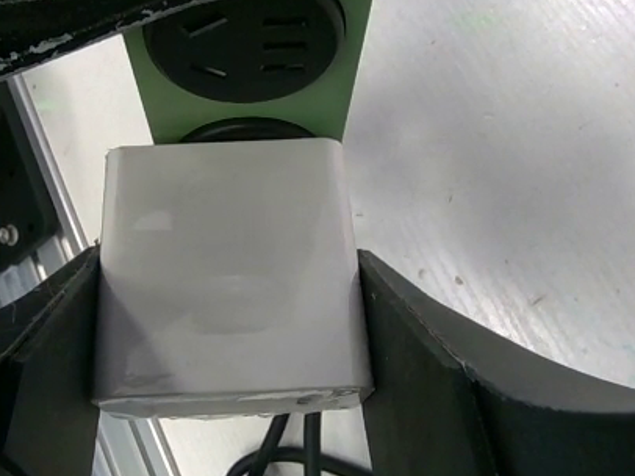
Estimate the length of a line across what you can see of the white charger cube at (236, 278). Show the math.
Real span ≈ 5.2 cm
Edge pixels: (101, 283), (357, 274)
Apparent span = √((357 − 101)² + (283 − 274)²) = 256 px
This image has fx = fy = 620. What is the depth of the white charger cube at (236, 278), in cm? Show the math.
Depth = focal length × real span ÷ apparent span = 620 × 5.2 ÷ 256 = 12.6 cm
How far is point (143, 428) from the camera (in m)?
0.343
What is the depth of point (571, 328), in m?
0.226
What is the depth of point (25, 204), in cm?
38.8
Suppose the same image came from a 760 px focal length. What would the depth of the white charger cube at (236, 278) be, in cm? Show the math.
Depth = focal length × real span ÷ apparent span = 760 × 5.2 ÷ 256 = 15.4 cm
